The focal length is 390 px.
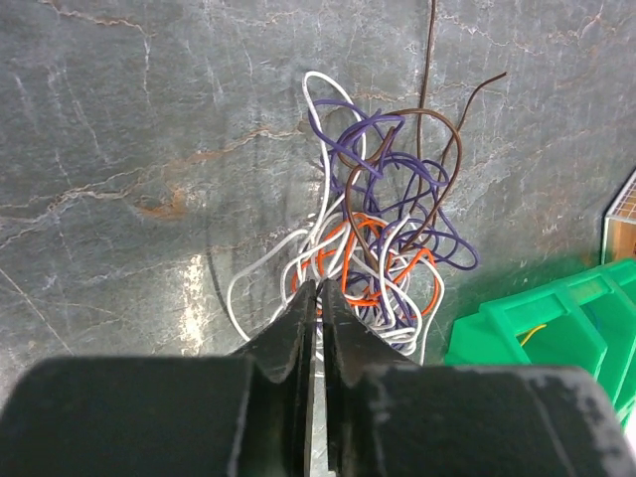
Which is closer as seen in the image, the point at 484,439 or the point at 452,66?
the point at 484,439

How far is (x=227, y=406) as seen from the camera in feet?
0.138

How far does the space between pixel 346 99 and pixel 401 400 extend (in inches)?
6.76

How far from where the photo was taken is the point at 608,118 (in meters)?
0.407

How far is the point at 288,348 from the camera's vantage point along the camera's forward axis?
8.5cm

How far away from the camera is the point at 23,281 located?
12.9cm

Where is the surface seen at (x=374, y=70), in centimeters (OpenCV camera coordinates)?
(2.5, -8.6, 19.6)

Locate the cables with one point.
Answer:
[383, 229]

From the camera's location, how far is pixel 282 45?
0.163 metres

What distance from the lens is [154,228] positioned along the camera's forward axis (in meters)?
0.151

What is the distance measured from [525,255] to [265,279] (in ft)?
0.922

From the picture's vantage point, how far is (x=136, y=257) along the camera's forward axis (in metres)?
0.150

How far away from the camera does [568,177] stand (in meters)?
0.382

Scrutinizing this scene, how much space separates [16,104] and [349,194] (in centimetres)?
13.1

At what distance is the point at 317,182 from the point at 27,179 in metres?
0.116

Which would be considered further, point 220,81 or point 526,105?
point 526,105

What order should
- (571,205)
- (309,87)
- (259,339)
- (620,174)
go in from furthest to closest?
(620,174) → (571,205) → (309,87) → (259,339)

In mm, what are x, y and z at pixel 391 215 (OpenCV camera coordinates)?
(40, -15, 234)
